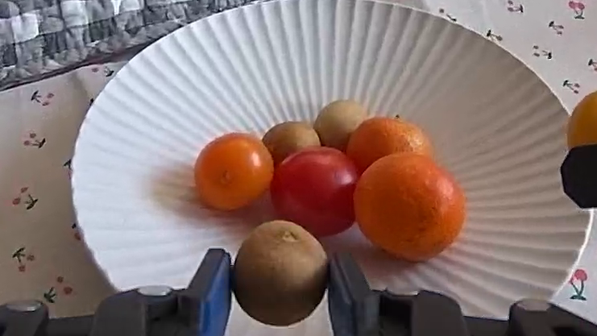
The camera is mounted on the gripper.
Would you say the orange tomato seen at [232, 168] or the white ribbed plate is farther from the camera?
white ribbed plate
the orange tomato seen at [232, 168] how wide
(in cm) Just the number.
3.3
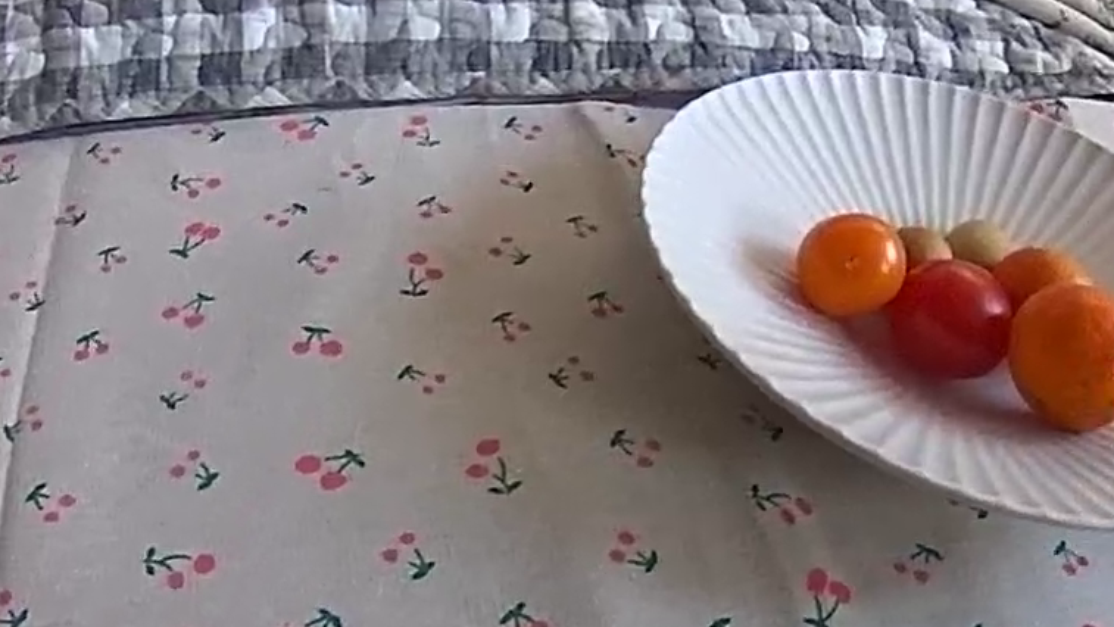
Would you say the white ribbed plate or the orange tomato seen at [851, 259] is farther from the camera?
white ribbed plate
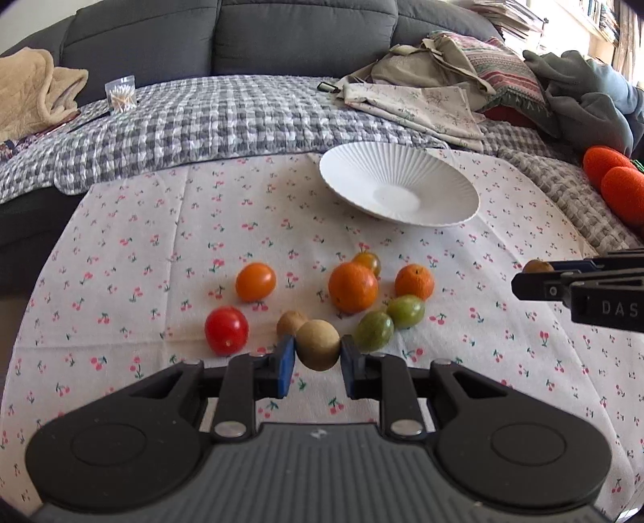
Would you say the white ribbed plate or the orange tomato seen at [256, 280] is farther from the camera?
white ribbed plate
